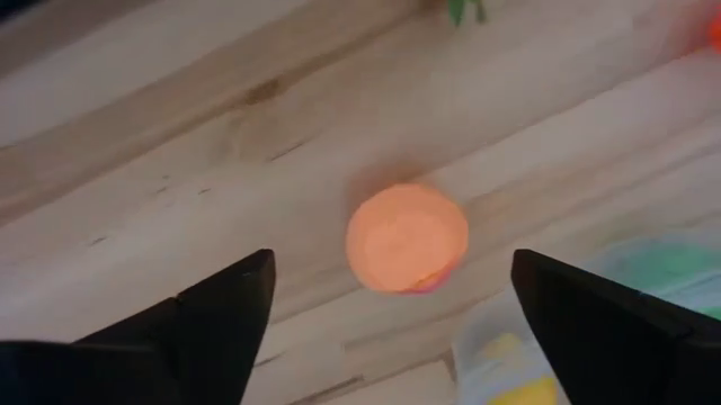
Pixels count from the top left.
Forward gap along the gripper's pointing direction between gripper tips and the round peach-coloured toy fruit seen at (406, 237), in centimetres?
3.8
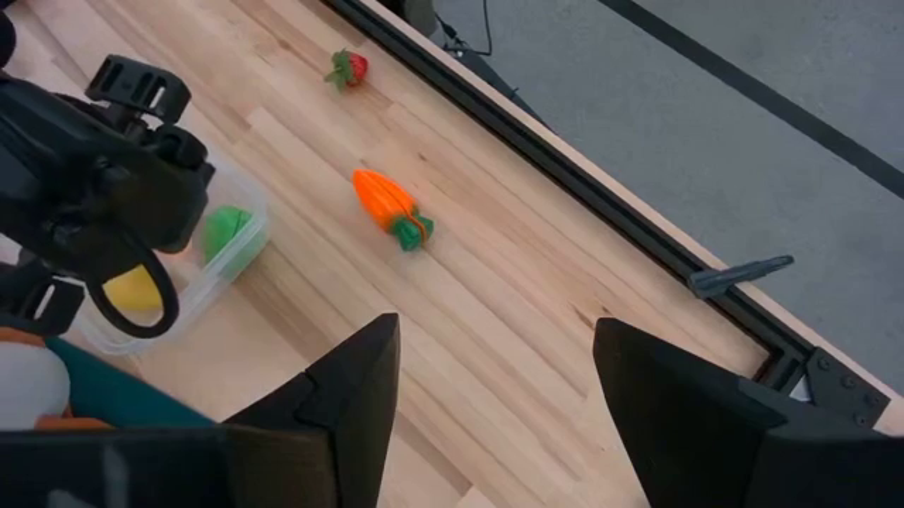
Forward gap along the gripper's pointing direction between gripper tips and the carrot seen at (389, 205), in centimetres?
29.8
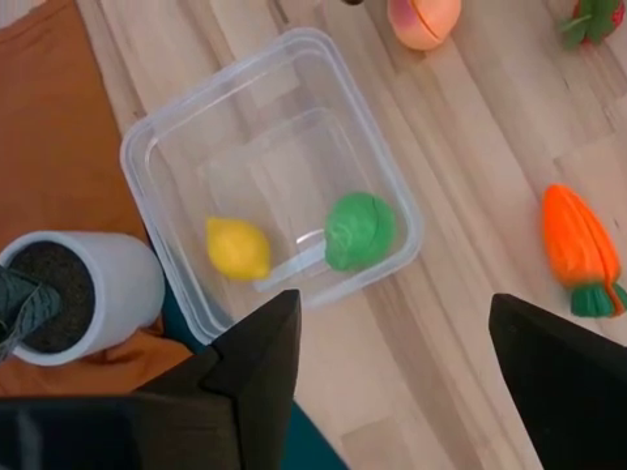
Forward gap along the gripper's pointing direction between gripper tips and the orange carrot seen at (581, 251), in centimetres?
15.5
